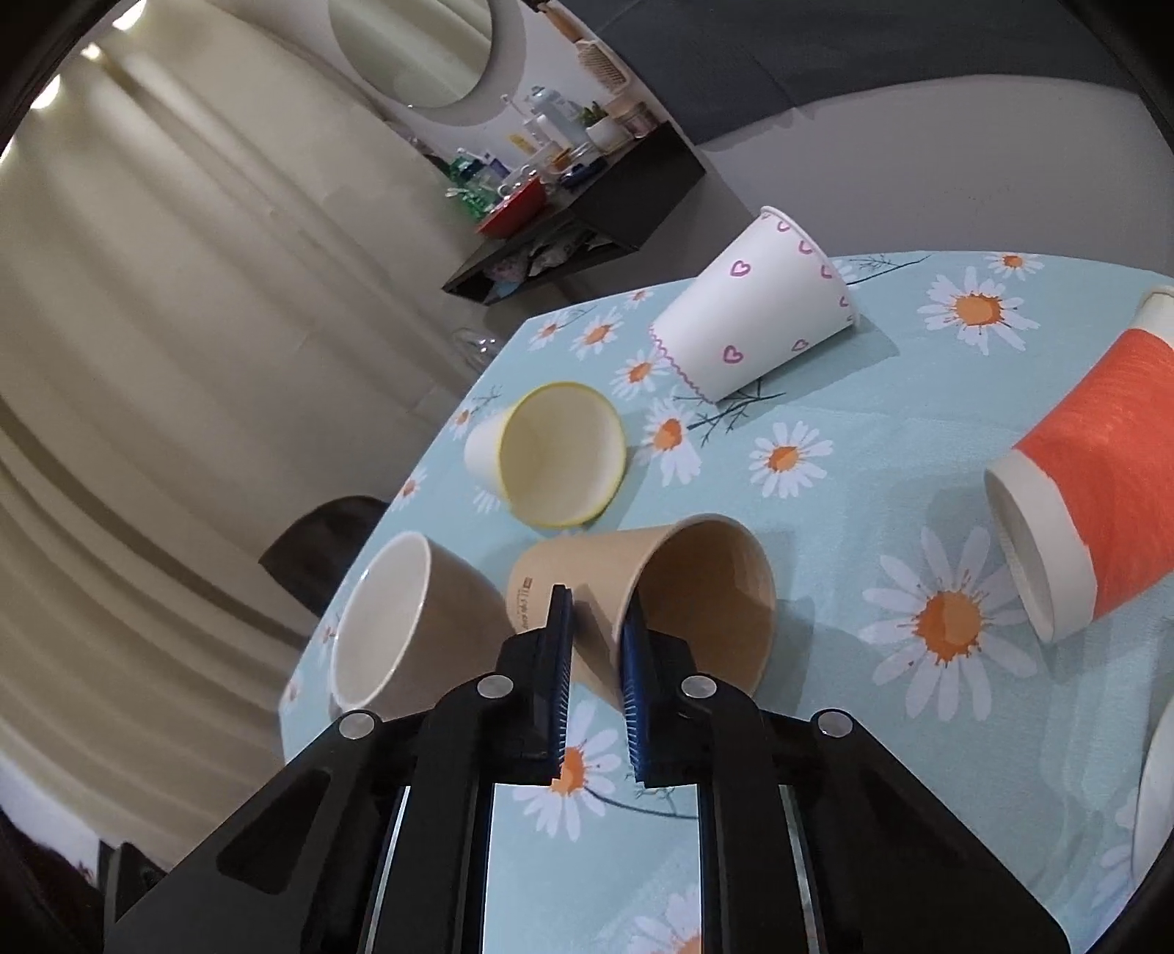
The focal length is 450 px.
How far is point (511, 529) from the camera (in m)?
0.295
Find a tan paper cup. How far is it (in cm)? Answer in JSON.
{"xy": [661, 588], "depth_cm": 16.9}
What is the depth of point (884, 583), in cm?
12.8
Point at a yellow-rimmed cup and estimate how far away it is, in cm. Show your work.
Pixel: (551, 463)
Opposite edges: (516, 403), (596, 518)
Span in pixels = sqrt((596 - 516)^2 + (518 - 403)^2) = 140 px
Actual span ≈ 7.4 cm
Distance from the camera = focal length * actual span / span in pixels = 450 * 7.4 / 140 = 23.8 cm
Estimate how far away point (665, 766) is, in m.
0.066
